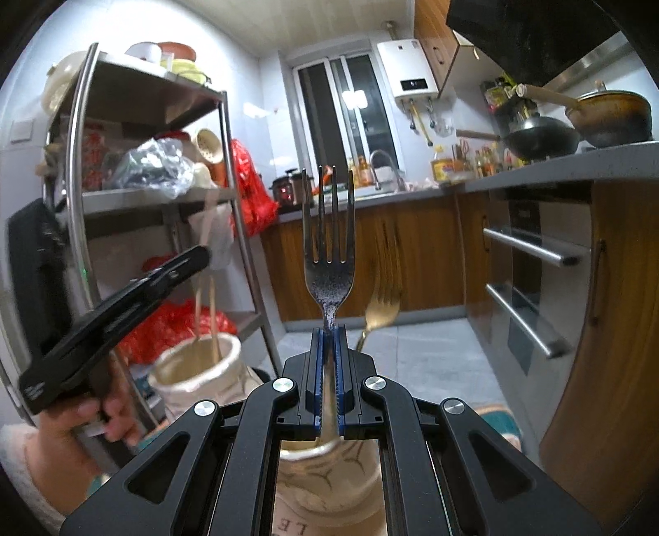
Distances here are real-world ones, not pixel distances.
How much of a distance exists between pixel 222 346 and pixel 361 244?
129.5cm

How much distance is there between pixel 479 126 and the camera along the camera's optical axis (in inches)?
51.53

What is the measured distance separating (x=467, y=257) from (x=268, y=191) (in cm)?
135.9

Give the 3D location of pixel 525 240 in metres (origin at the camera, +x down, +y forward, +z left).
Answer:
(-0.087, 0.533, -0.529)

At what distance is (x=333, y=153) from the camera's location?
1.999 metres

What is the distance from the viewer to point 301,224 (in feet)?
4.909

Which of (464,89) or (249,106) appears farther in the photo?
(249,106)

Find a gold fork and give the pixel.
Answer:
[380, 306]

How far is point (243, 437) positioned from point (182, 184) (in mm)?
610

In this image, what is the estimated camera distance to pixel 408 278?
142.3 centimetres

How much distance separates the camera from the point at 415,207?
4.294ft

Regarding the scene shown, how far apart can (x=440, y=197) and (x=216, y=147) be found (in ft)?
4.006

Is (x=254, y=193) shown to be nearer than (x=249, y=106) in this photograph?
Yes

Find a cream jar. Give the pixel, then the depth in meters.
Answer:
(325, 482), 0.113 meters

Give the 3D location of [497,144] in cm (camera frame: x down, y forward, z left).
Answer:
(-81.1, 120.5, -106.8)

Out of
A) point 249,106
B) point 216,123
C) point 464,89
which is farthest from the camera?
point 249,106

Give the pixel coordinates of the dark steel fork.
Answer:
(328, 263)

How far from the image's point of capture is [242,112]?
1.463 m

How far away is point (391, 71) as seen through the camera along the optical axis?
1416 millimetres

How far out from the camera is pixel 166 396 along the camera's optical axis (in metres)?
0.130
